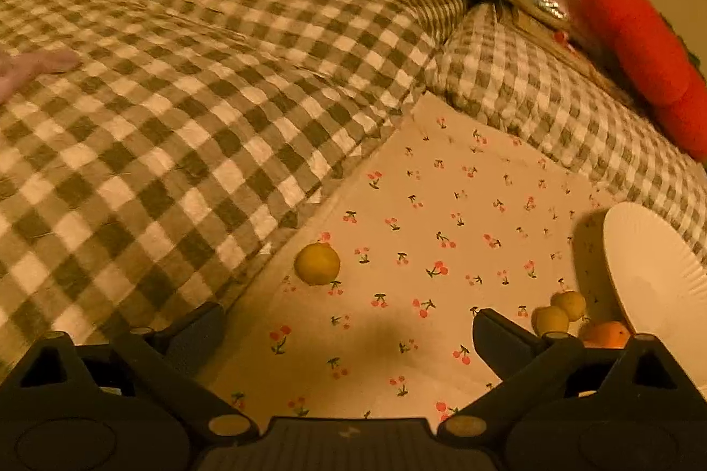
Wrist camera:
**is the golden-brown round fruit @ column 317, row 262 over 6.1 centimetres wide
(yes/no)**
No.

**What's the range from the camera to the white plate?**
Roughly 32.2 centimetres.

**Give me the depth of the golden-brown round fruit @ column 317, row 262.**
Roughly 23.9 centimetres.

**how far apart the white plate @ column 666, row 296 and the golden-brown round fruit @ column 317, row 262**
Roughly 37.4 centimetres.

